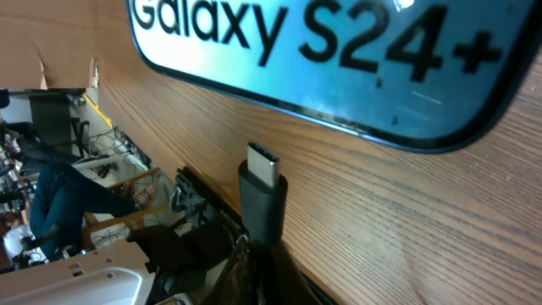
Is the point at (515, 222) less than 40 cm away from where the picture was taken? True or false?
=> true
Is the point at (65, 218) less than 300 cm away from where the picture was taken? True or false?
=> true
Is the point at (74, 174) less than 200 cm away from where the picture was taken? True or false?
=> true
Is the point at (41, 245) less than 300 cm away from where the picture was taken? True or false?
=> true
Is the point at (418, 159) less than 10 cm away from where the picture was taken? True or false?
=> false
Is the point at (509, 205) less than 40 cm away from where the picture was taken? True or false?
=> true
